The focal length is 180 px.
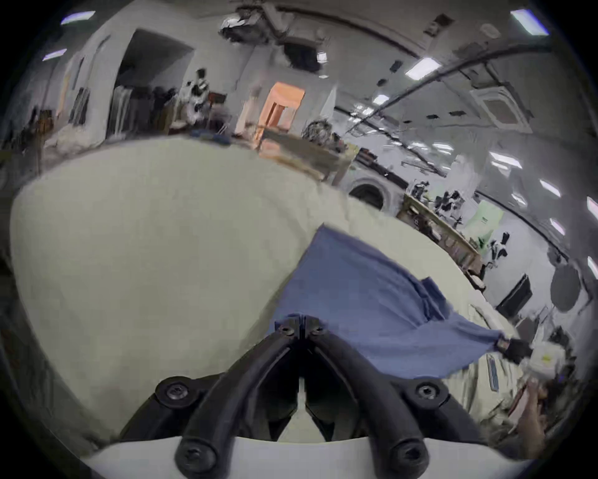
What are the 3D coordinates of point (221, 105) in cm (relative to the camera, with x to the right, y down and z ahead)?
(-229.7, -394.7, 392.2)

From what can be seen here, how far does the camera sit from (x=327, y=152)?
4.840ft

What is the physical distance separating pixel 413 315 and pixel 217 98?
6003 mm

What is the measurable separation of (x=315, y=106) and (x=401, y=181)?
533.0 centimetres

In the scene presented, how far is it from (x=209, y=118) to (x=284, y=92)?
9.229 ft

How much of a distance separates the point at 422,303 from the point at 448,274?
45.8 centimetres

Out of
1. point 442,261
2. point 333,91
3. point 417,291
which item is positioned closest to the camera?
point 417,291

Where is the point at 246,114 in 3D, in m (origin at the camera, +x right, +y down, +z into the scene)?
(-1.827, -4.302, 4.957)

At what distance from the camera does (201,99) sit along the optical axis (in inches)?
96.00

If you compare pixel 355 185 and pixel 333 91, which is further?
pixel 333 91

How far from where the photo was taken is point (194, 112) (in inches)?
96.53

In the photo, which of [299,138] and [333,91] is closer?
[299,138]

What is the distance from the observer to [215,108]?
3.837 m

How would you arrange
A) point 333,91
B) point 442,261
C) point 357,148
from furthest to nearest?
1. point 333,91
2. point 357,148
3. point 442,261

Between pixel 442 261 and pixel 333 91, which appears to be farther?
pixel 333 91

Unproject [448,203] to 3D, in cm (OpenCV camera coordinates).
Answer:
(366.2, -89.8, 330.3)

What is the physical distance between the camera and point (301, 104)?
493.2 cm

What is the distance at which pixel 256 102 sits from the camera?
193.52 inches

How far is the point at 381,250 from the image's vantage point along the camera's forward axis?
1.568 ft

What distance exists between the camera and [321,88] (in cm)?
455.1

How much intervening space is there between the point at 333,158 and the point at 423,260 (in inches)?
50.04

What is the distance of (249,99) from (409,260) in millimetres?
6511

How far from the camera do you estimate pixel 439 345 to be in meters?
0.249
